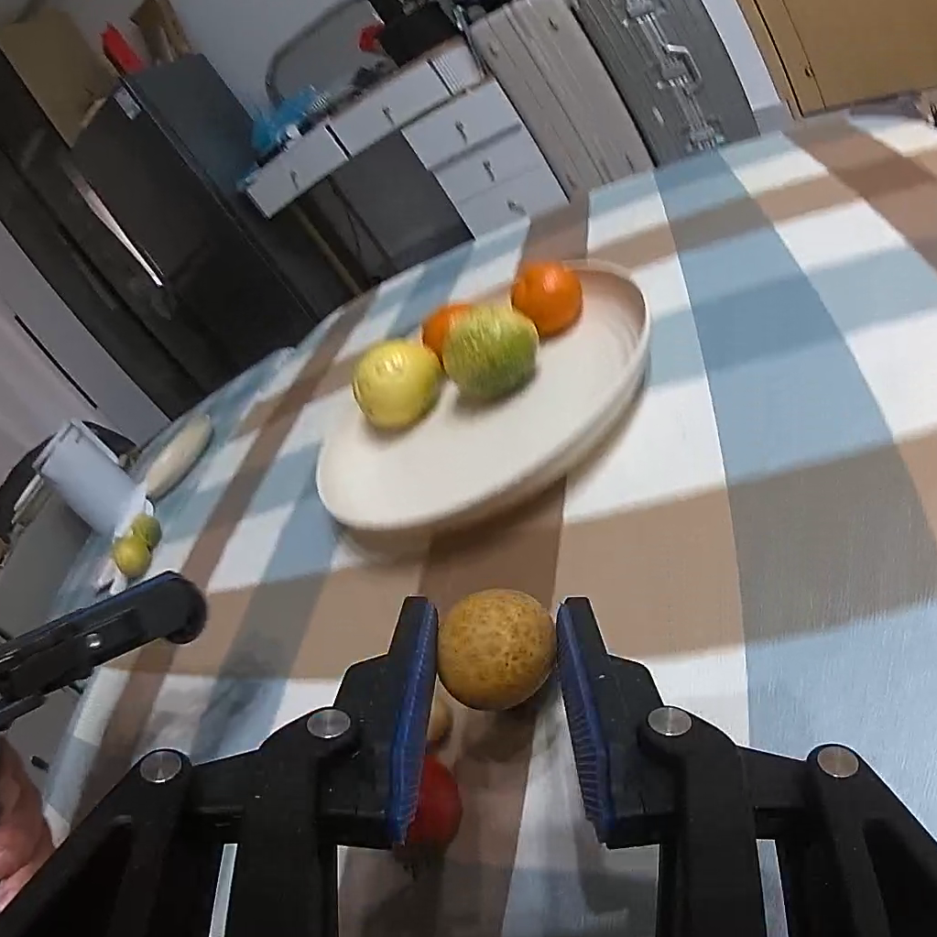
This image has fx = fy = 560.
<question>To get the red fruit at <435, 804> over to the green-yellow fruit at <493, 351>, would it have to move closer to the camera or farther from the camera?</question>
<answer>farther</answer>
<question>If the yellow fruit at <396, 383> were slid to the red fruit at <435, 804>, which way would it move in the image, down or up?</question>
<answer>down</answer>
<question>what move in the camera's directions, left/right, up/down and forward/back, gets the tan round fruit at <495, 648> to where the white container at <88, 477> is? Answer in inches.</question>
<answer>left: 32.9 inches, up: 1.7 inches, forward: 32.1 inches</answer>
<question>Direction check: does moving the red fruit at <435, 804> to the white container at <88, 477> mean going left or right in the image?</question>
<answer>left</answer>
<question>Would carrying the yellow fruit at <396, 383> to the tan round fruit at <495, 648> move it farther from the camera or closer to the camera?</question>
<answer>closer</answer>
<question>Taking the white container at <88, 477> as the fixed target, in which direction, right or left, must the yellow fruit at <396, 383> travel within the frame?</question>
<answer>left</answer>
